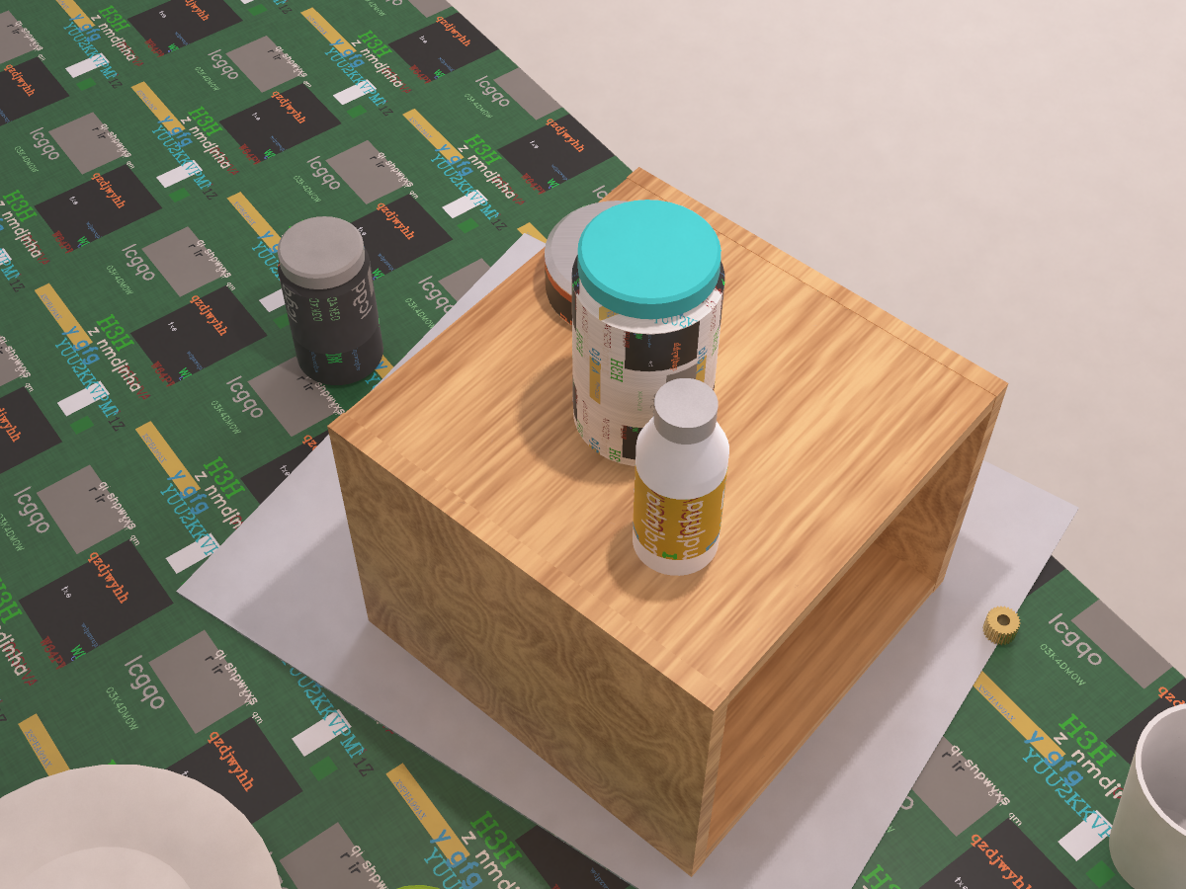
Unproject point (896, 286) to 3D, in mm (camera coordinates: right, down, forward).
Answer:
(413, -214, 2189)

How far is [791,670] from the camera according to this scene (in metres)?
1.030

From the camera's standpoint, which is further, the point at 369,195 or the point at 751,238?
the point at 369,195

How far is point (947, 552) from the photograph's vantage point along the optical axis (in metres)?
1.043

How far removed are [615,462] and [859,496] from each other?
133mm

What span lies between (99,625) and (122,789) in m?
0.130

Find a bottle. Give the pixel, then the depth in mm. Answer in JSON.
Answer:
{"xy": [680, 480], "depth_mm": 773}

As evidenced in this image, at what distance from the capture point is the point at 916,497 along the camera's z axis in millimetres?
1023

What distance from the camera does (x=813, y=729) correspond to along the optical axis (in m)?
1.013

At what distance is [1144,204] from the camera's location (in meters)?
2.285

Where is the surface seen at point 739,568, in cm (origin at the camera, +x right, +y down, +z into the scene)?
(7.7, 6.5, 84.2)

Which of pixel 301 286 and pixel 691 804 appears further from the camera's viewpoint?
pixel 301 286

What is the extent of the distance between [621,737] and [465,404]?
20.5 centimetres

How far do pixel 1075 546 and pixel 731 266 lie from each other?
1110 mm

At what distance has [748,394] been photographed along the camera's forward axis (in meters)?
0.912

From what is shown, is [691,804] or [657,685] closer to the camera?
[657,685]

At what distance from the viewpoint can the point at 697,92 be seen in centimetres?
242.6

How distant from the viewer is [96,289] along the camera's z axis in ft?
4.085
